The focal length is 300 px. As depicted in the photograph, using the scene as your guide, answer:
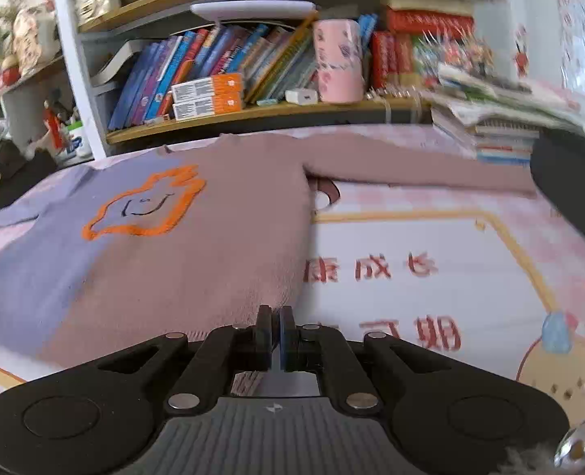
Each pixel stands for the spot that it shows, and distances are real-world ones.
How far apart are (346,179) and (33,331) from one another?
0.34 m

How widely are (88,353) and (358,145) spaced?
38.6 centimetres

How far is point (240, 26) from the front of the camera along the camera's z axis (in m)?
0.50

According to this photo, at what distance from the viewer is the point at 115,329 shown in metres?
0.16

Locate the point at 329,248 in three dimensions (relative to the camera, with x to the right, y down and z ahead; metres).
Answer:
(0.029, 0.008, 0.238)

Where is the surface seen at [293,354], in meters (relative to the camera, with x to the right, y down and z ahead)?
(0.001, 0.034, 0.084)

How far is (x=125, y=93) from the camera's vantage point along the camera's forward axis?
58.8cm

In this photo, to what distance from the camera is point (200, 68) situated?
0.56 m

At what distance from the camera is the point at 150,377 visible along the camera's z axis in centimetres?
6.1

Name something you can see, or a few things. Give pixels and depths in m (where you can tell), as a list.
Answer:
- black bag (570, 190)
- sweater (185, 255): 0.230 m

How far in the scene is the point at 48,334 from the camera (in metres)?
0.17

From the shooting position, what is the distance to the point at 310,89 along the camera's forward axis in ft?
1.82

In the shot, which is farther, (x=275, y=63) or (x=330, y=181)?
(x=275, y=63)

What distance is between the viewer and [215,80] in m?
0.53

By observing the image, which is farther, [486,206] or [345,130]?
[345,130]

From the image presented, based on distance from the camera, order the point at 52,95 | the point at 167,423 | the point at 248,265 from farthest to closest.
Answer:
1. the point at 52,95
2. the point at 248,265
3. the point at 167,423

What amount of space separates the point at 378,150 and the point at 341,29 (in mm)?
261

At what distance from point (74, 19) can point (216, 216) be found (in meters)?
0.62
